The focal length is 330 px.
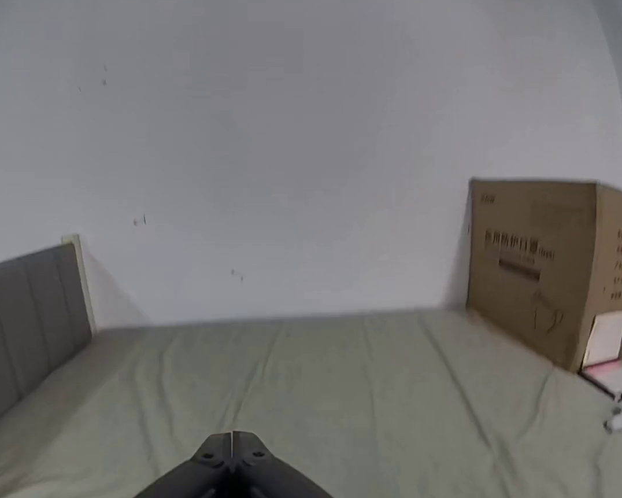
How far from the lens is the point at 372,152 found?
1147mm

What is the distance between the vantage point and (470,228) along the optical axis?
1.255m

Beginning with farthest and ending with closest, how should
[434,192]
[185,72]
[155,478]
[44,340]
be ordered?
[434,192] → [185,72] → [44,340] → [155,478]

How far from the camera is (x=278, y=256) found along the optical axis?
3.730ft

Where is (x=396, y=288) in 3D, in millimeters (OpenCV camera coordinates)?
(326, 142, 1228)

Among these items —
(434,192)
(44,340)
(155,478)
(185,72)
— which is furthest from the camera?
(434,192)

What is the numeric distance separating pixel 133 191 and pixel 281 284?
2.030ft

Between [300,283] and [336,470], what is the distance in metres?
0.760

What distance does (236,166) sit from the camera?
1.073m

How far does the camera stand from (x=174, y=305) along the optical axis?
1094mm

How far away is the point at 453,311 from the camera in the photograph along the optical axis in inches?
47.04

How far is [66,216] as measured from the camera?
0.977 meters

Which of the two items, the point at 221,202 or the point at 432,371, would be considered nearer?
the point at 432,371

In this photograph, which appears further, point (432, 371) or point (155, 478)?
point (432, 371)

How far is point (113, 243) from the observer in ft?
3.369

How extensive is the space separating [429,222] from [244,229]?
2.247 feet

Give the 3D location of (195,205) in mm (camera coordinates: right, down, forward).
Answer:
(-383, -155, 1065)

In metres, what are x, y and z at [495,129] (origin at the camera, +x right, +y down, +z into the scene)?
(0.786, -0.509, 1.217)

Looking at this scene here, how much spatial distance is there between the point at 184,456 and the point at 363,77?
124.0 centimetres

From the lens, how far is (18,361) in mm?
556

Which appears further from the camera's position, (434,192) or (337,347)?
(434,192)

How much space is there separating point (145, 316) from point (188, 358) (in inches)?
15.07

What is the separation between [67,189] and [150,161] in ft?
1.126
